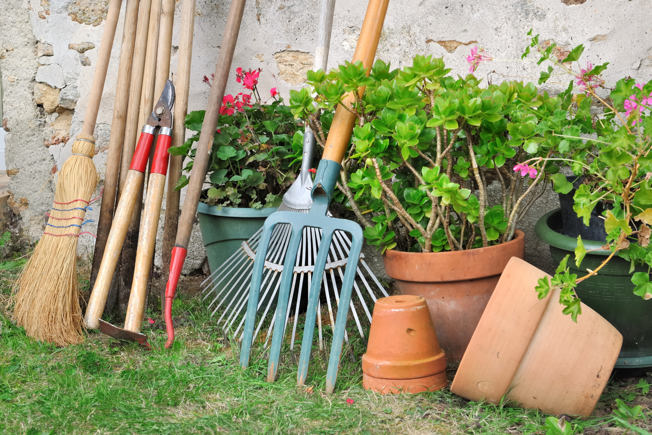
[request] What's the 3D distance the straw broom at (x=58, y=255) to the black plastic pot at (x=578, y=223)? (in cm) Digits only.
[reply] 105
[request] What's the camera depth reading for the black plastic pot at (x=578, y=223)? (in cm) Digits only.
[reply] 120
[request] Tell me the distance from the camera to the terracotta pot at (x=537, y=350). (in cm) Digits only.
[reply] 102
